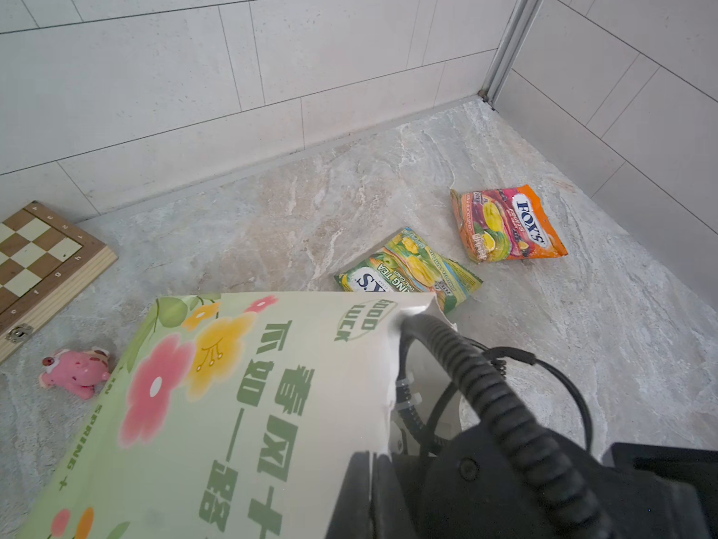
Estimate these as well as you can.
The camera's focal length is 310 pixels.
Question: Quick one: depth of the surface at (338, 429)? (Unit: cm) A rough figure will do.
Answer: 11 centimetres, roughly.

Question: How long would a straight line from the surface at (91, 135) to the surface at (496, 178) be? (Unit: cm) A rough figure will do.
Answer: Approximately 61 centimetres.

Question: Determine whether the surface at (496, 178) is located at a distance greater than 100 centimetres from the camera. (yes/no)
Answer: no

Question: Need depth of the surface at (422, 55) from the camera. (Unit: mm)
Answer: The surface at (422, 55) sits about 590 millimetres away.

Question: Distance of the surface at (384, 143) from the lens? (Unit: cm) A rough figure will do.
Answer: Approximately 60 centimetres.

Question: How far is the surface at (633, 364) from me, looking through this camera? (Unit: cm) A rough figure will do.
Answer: Estimated at 42 centimetres.

